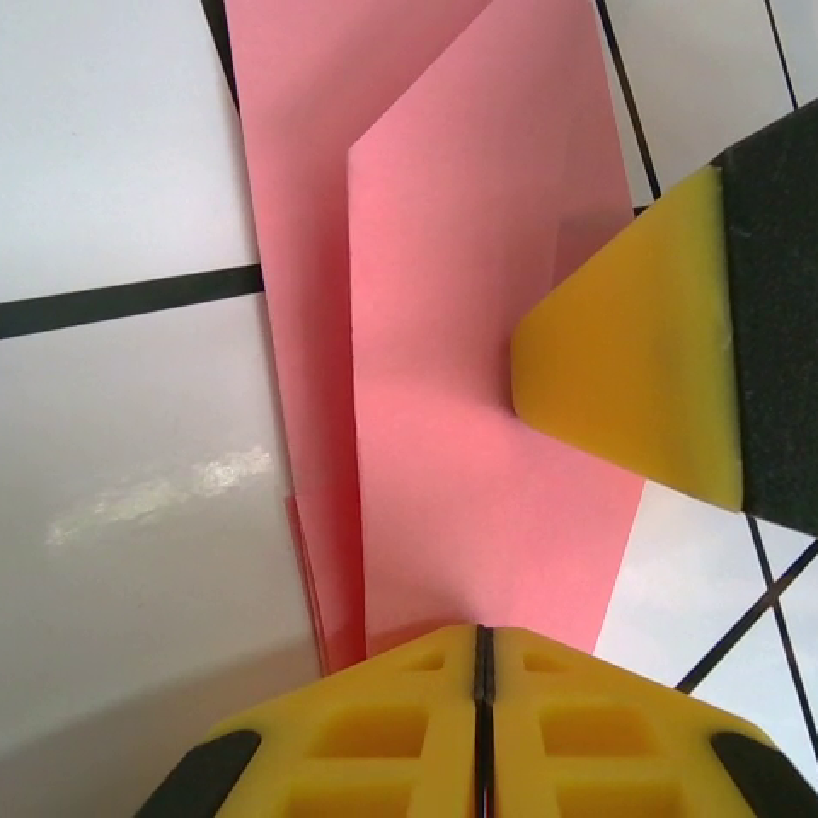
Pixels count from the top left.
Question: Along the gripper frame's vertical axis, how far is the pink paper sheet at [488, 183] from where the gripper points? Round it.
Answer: up: 0.06 m

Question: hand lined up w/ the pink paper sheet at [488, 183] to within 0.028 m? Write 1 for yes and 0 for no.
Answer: 0

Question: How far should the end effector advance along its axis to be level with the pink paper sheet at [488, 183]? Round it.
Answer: 0.06 m

